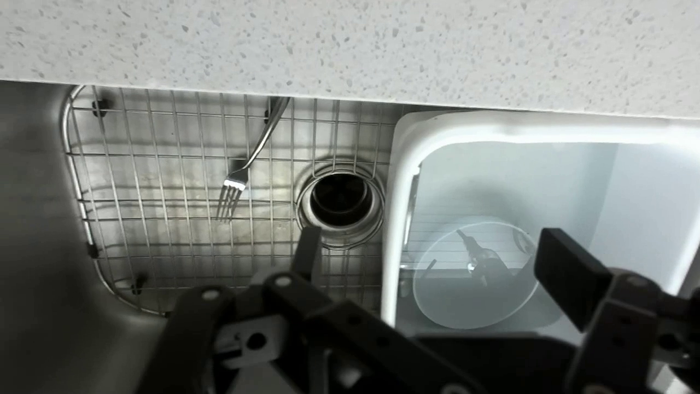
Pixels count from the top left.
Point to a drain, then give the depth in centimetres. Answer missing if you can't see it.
(x=340, y=200), 57.1 cm

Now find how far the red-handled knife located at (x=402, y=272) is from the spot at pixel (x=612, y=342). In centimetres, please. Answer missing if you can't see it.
missing

